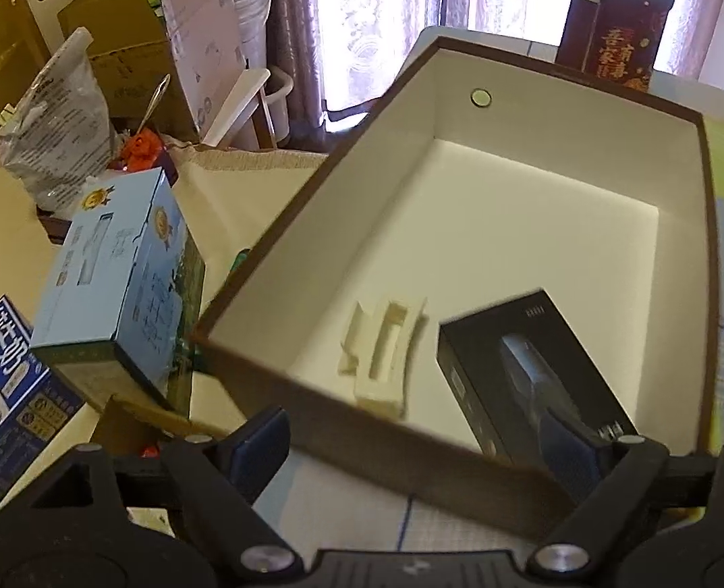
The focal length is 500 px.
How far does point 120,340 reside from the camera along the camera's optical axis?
0.482 m

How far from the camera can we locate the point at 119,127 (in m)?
1.000

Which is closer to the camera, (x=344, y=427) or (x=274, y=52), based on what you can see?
(x=344, y=427)

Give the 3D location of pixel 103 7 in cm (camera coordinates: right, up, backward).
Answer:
(-54.4, 57.5, -80.5)

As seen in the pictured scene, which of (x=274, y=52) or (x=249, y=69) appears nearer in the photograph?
(x=249, y=69)

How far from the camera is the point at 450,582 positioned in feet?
0.183

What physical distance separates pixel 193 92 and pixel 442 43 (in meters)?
0.795

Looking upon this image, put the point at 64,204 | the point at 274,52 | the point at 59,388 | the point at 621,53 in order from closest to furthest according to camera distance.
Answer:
1. the point at 621,53
2. the point at 59,388
3. the point at 64,204
4. the point at 274,52

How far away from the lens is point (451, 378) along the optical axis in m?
0.325

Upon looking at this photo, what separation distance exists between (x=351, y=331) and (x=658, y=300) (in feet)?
0.774

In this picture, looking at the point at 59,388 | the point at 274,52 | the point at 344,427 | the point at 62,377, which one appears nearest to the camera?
the point at 344,427

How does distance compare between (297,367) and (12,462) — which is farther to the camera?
(12,462)

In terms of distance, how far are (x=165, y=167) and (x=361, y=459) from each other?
2.705 feet

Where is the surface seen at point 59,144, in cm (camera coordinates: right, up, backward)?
(-61.1, 29.2, -83.9)

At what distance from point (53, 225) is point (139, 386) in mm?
528

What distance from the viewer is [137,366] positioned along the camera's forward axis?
515 mm

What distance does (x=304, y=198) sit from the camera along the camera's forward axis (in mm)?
297

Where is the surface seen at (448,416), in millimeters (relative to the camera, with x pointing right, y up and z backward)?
(56, -81, -322)

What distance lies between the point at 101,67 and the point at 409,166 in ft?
2.794

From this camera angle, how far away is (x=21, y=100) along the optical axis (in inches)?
29.07

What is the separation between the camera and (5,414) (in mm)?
544

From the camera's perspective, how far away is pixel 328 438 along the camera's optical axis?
26.1 centimetres

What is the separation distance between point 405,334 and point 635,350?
0.179 m
